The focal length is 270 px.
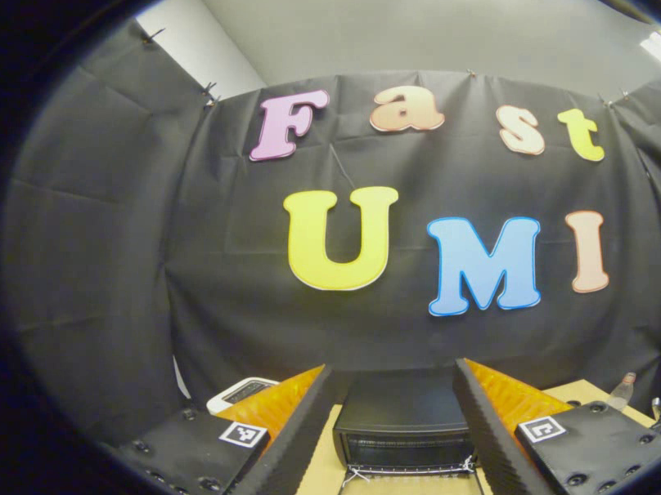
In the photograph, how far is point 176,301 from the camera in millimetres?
855

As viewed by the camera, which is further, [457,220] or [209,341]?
[209,341]

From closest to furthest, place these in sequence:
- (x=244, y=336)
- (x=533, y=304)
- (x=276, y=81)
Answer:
(x=533, y=304), (x=244, y=336), (x=276, y=81)

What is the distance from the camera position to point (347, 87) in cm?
83.9

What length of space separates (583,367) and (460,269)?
2.138 ft

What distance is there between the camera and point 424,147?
0.725m

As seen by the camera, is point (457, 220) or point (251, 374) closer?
point (457, 220)

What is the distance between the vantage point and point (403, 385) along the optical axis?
1.696ft

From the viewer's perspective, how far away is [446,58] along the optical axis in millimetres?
1489

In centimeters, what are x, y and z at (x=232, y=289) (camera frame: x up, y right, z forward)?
(-15.2, -32.8, 81.3)

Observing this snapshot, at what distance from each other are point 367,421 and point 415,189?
0.688 m

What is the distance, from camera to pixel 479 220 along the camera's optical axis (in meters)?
0.663

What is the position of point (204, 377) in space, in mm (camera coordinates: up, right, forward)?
(-573, -544, 843)

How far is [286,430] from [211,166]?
1.061m

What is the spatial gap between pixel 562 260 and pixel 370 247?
608mm

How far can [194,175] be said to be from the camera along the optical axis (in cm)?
91.3

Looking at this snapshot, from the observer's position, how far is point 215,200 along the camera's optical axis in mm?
885

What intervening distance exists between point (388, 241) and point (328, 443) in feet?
2.187

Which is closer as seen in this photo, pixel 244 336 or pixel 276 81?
pixel 244 336

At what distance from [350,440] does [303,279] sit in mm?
507

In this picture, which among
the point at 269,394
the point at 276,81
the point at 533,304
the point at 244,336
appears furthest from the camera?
the point at 276,81

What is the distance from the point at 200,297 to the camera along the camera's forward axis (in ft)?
2.763

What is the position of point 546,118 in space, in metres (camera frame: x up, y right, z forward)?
(0.575, 0.769, 0.612)
